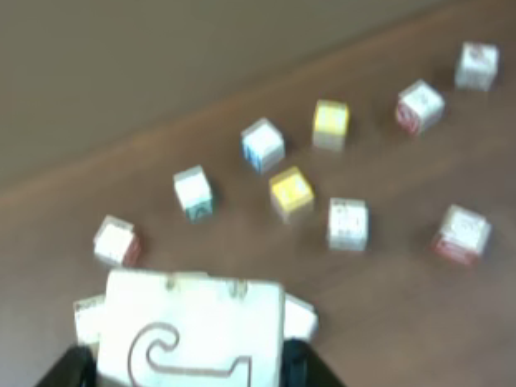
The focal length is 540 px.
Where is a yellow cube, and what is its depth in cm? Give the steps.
Pixel: (291, 188)
Opposite edges: (280, 173), (300, 212)
Size in the image = sqrt((300 - 280)**2 + (212 - 173)**2) = 44 px
Real size ~ 3.9 cm
Distance from the camera = focal length * real size / size in the image = 540 * 3.9 / 44 = 47.9 cm
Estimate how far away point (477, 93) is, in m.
0.537
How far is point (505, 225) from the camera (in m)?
0.469
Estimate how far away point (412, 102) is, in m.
0.510
